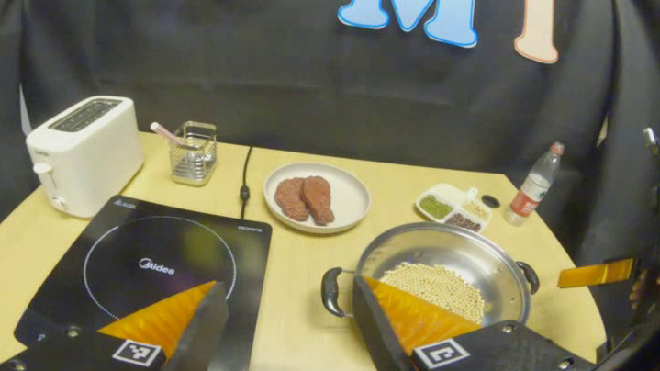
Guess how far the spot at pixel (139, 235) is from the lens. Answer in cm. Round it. 36 centimetres from the camera.
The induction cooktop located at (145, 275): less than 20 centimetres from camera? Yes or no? No.
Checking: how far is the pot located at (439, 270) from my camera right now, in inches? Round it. Roughly 18 inches.
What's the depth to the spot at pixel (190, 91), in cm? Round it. Somewhere near 64 centimetres.
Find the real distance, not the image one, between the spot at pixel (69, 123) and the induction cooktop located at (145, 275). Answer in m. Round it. Best guess: 0.34 metres.
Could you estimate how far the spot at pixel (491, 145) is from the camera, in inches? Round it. I'd estimate 33 inches.
